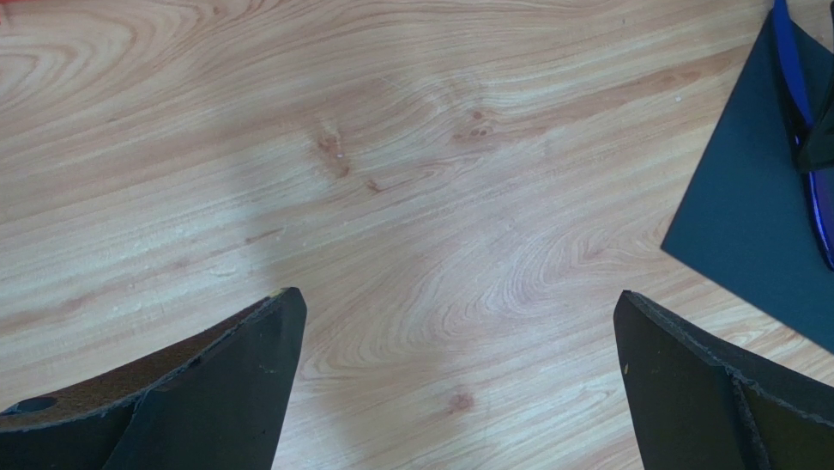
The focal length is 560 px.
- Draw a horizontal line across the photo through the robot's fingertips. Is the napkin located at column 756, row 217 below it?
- No.
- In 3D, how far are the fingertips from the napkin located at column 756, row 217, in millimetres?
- I estimate 329 millimetres.
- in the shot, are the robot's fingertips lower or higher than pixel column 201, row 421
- In the shot, the robot's fingertips appear higher than pixel column 201, row 421.
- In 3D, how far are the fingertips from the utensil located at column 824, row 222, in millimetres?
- I estimate 377 millimetres.
